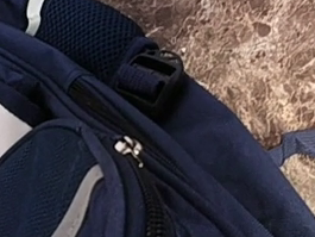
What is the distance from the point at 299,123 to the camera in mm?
331

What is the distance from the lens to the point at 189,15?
1.141ft

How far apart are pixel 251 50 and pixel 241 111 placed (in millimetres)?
58

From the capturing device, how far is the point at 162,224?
0.359 feet

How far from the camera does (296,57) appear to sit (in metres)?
0.351

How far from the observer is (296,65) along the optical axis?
349 mm

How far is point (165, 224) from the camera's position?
11.1 centimetres

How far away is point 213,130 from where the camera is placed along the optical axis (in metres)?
0.200

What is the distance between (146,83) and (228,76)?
0.462ft

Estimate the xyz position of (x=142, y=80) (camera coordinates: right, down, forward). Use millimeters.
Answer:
(-8, -20, 212)

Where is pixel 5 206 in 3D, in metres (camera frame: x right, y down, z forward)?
(-0.054, 0.032, 0.137)

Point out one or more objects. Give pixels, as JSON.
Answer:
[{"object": "student bag", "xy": [76, 228]}]

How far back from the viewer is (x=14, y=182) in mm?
142
